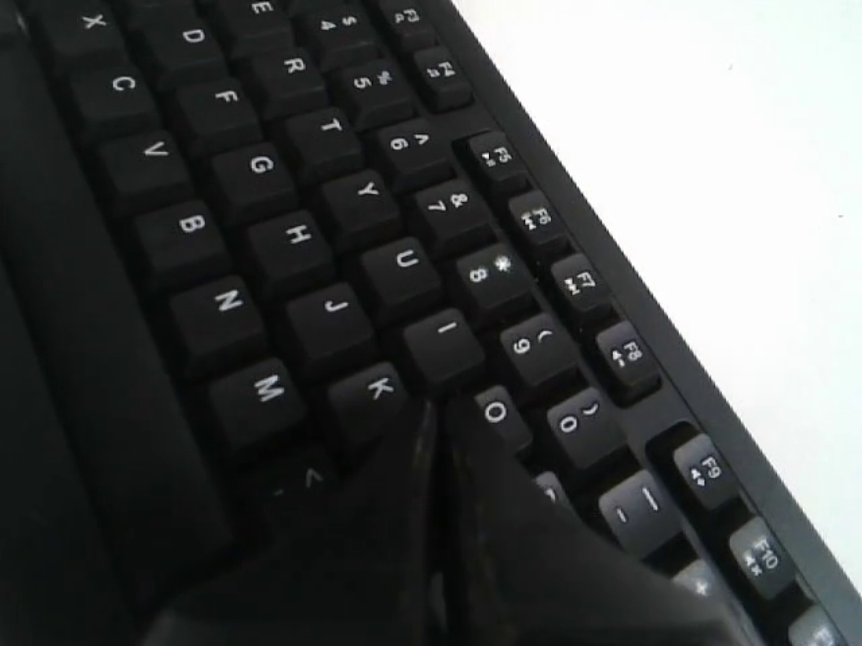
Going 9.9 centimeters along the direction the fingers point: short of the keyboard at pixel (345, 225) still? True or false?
false
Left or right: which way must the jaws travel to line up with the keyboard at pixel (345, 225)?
Going by the photo, left.
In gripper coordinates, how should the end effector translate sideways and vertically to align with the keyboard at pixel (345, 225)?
You'd move 2.0 centimeters left and 3.8 centimeters up.
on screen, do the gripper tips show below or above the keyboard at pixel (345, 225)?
The gripper tips appear below the keyboard at pixel (345, 225) in the image.
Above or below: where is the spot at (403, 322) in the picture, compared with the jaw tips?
The spot at (403, 322) appears above the jaw tips in the picture.
